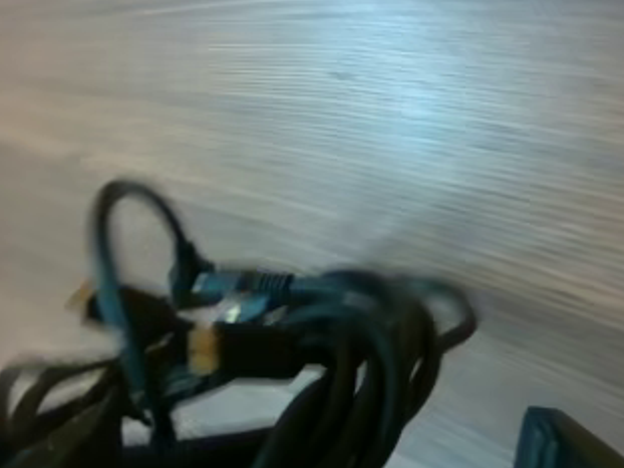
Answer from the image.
Prompt: Would you say the spot at pixel (241, 250) sits under 32in away from the camera?
Response: yes

Prompt: Would you say the spot at pixel (151, 111) sits under 7in away from the camera?
Response: no

Prompt: Would you say the spot at pixel (332, 332) sits under 10in away from the camera?
Response: yes

Prompt: Would you say the spot at pixel (105, 175) sits under 37in away from the camera?
Response: yes

